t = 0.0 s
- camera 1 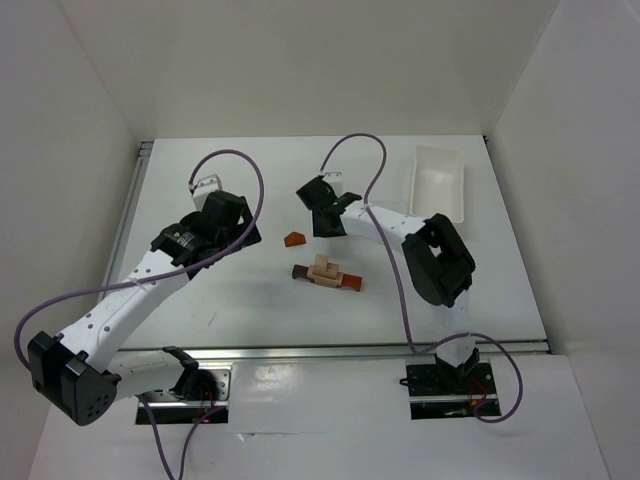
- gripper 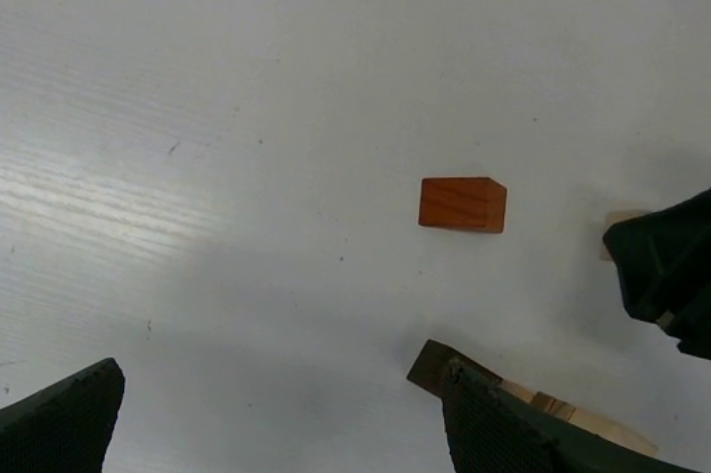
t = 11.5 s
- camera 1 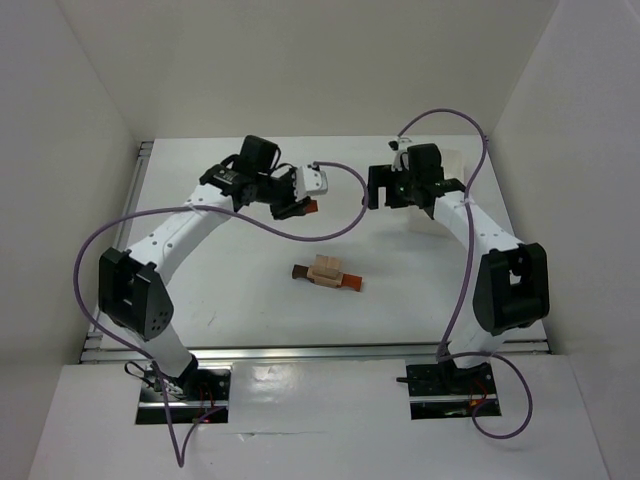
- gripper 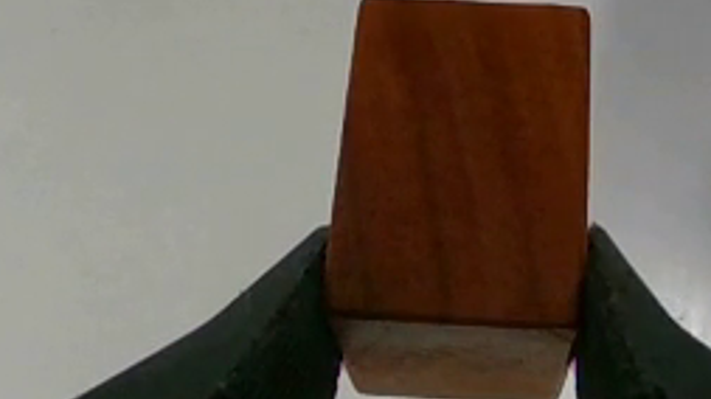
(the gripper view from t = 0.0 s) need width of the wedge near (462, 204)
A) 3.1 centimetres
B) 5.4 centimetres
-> A) 3.1 centimetres
